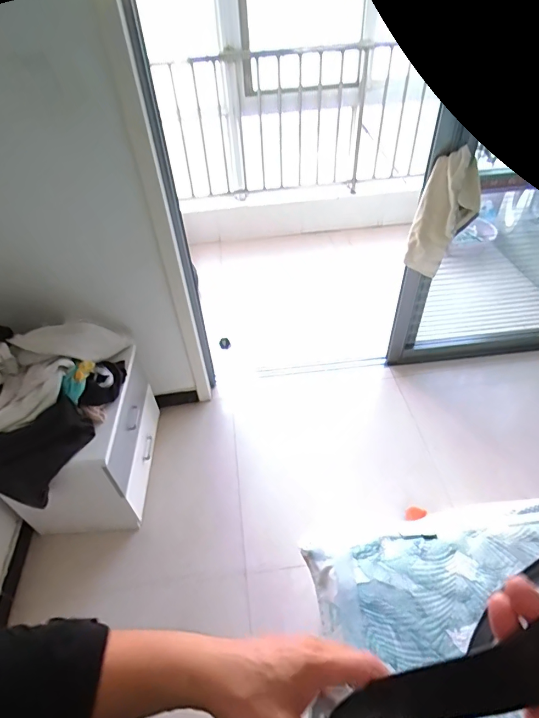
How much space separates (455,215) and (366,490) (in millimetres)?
1020

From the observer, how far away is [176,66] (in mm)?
2361

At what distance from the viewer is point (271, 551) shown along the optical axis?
1476 millimetres

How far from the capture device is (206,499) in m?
1.633

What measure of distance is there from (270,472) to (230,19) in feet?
7.698

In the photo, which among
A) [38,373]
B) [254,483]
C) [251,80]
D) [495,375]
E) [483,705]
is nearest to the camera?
[483,705]

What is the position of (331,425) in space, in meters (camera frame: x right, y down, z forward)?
(0.268, 0.287, 1.823)

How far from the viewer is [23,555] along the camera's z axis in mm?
1484

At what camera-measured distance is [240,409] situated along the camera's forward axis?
77.76 inches

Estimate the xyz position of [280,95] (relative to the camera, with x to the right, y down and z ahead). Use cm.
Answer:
(6.6, -154.2, 247.0)

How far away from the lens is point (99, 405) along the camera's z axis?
4.434 ft

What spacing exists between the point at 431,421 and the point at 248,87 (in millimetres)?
2154

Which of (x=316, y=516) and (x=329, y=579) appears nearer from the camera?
(x=329, y=579)

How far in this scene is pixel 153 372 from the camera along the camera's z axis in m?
1.852

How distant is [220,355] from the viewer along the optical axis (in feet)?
7.346

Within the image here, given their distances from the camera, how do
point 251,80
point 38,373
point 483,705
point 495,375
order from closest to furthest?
point 483,705 < point 38,373 < point 495,375 < point 251,80

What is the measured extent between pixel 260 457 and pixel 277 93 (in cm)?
209.3

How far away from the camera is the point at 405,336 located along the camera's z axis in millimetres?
2005

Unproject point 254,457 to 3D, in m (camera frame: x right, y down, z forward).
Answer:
(-0.061, 0.412, 1.762)

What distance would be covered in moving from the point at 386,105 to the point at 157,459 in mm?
2357

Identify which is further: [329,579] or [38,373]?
[38,373]

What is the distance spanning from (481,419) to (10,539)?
6.233ft

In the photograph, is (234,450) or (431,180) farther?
(234,450)
